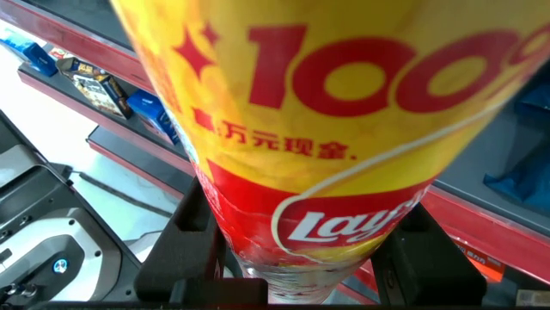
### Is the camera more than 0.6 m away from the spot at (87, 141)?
Yes

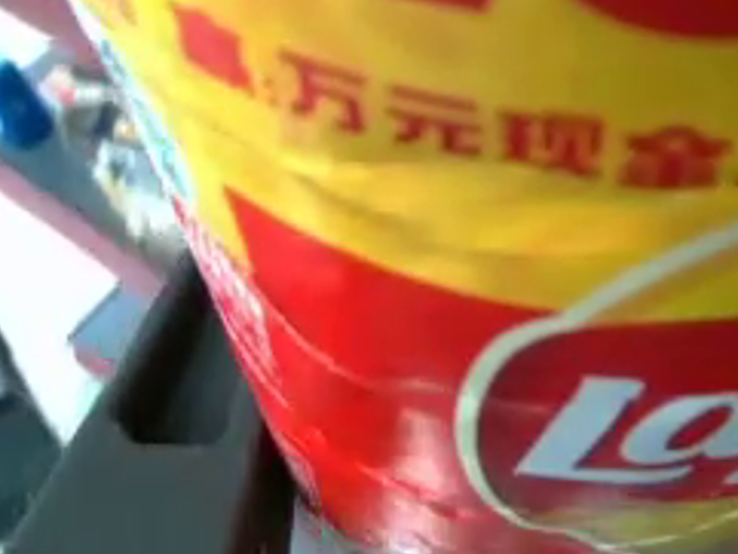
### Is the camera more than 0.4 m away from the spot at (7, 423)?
Yes

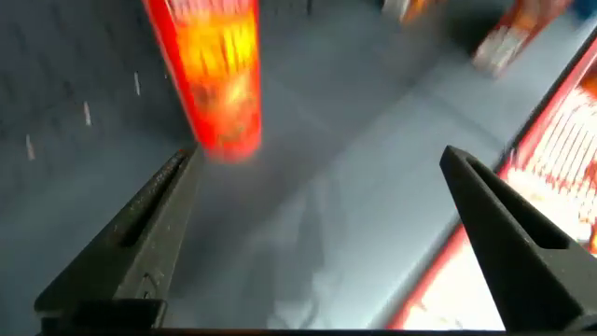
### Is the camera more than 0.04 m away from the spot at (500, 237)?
Yes

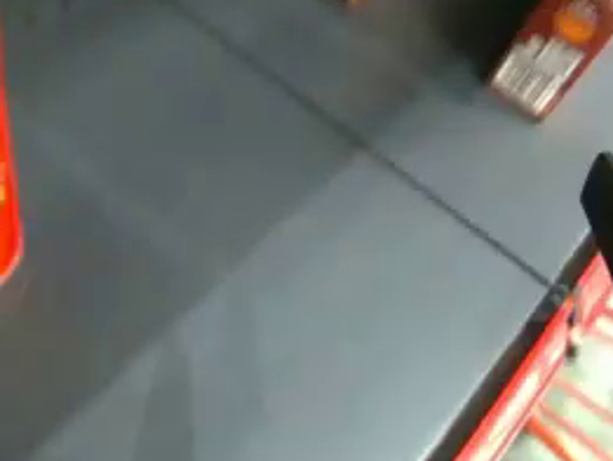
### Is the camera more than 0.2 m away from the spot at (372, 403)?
Yes

